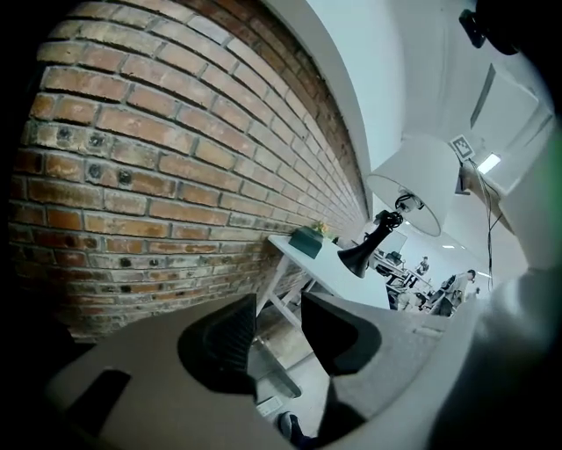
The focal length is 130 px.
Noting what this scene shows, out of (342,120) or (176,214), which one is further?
(342,120)

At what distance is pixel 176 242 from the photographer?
0.34 m

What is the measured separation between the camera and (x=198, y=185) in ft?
1.05

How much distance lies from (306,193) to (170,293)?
2.496 feet

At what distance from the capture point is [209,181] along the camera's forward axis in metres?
0.34

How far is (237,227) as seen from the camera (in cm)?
48.3

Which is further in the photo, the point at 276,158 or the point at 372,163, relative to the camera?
the point at 372,163

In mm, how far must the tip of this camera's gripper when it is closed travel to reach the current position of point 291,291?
521

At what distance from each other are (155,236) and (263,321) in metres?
1.02

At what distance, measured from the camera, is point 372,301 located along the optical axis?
1.369 feet

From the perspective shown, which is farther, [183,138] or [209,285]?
[209,285]

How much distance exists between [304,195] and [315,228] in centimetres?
31.0

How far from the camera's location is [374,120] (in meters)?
0.53

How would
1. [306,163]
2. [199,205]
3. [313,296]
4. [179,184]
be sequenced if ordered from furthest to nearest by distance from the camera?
[306,163]
[199,205]
[179,184]
[313,296]

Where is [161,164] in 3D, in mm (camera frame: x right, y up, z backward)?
(-274, 145, -232)

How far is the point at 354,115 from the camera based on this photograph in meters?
0.46

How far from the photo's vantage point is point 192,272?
431 millimetres

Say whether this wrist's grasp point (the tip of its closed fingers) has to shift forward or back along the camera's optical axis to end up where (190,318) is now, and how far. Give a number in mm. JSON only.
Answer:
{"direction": "back", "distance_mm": 51}

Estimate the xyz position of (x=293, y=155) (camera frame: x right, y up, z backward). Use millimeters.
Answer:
(57, 289, -494)

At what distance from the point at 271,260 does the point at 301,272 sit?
63.8 centimetres

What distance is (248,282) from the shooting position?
714 mm

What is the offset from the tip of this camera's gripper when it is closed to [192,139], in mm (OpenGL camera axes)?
(-217, 266, -143)

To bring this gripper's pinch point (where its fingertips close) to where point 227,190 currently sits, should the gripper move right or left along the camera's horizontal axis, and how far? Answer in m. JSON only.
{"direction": "left", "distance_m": 0.168}

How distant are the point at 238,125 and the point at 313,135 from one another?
34.8 centimetres

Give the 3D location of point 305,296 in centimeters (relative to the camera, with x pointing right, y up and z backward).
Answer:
(2.1, -5.7, -10.0)

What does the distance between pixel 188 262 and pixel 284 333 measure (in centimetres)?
97.9

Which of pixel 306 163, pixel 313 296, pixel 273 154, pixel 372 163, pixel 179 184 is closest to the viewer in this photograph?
pixel 313 296
